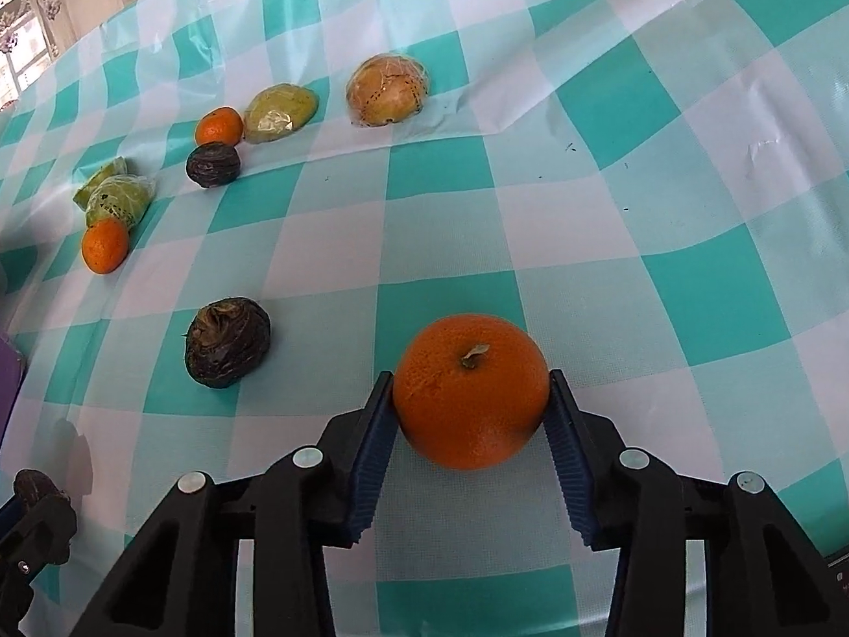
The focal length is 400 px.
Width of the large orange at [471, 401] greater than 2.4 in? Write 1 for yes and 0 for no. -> 0
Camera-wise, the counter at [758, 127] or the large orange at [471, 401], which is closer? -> the large orange
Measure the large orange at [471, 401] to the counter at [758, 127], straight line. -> 15.6 cm
